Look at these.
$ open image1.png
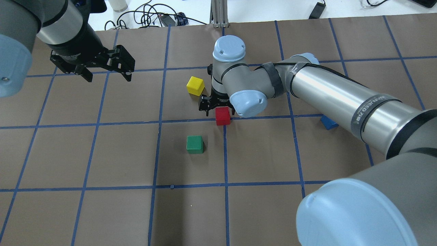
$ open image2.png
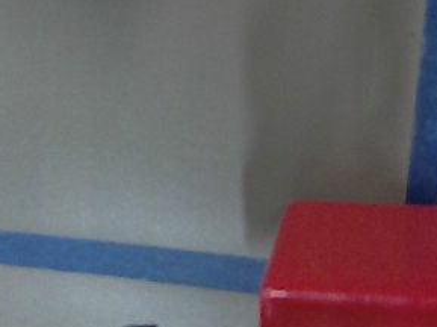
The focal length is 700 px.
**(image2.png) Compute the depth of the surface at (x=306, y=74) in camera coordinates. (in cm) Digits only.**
16.9

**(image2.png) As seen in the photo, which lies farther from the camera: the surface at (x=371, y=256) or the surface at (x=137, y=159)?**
surface at (x=137, y=159)

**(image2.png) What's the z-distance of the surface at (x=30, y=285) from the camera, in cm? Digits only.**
20.2

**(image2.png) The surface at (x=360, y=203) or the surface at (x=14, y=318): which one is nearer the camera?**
surface at (x=360, y=203)

